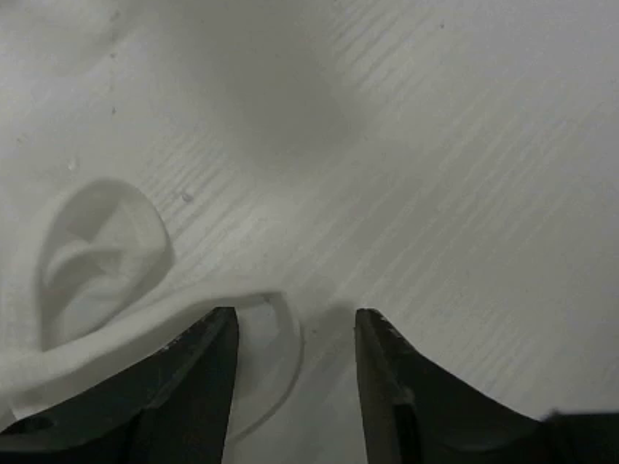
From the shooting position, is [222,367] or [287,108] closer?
[222,367]

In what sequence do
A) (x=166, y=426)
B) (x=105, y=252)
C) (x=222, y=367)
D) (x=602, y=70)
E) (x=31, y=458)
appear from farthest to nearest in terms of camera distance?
(x=602, y=70) → (x=105, y=252) → (x=222, y=367) → (x=166, y=426) → (x=31, y=458)

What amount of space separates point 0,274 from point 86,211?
0.030 m

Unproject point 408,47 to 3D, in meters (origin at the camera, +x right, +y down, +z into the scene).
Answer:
(0.029, -0.055, 0.170)

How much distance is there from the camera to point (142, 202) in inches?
6.05

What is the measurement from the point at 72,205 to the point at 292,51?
0.076 meters

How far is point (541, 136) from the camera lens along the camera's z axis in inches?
6.60

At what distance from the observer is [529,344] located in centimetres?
15.7

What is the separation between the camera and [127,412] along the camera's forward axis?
0.079 meters

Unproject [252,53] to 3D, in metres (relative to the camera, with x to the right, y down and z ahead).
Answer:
(-0.017, -0.052, 0.168)

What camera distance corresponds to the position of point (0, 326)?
15.0 centimetres

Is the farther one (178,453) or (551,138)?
(551,138)

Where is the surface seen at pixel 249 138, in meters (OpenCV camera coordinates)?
(-0.017, -0.026, 0.164)

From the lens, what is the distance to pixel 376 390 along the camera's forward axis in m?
0.096

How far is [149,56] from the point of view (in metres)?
0.166

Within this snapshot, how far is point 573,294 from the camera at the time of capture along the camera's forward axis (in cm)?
16.0

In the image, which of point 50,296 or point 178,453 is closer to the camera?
point 178,453

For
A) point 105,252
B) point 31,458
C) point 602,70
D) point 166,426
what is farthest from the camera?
point 602,70

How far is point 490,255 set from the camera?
161mm

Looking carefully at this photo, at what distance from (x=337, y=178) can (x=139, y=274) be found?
6.1cm

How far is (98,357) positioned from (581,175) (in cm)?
14.5

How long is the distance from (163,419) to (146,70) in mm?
116
